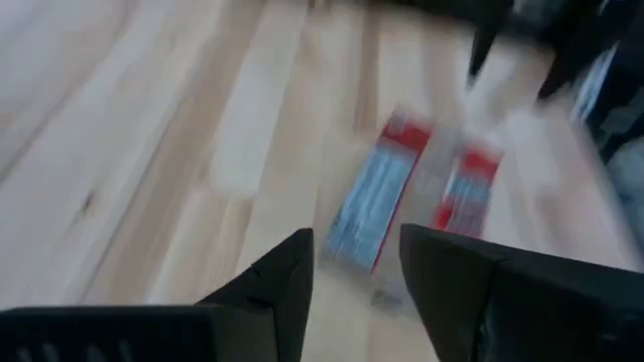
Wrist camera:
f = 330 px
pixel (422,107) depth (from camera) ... 333 mm
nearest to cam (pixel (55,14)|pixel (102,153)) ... pixel (102,153)
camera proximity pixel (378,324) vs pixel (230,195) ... pixel (378,324)
